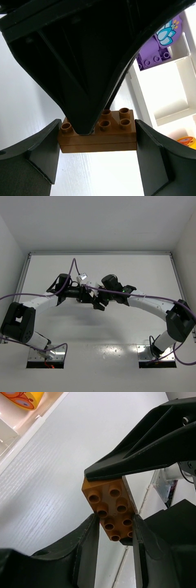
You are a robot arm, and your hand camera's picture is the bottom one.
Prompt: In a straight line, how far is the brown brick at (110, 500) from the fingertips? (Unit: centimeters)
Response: 1.9cm

